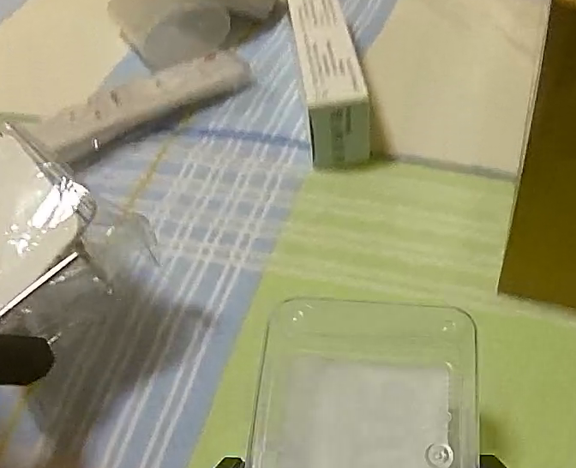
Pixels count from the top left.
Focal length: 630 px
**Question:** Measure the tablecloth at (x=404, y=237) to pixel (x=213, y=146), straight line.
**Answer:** around 10.8 cm

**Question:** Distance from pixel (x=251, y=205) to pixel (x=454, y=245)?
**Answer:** around 9.0 cm

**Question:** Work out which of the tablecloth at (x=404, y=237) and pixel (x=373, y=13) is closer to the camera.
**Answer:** the tablecloth at (x=404, y=237)

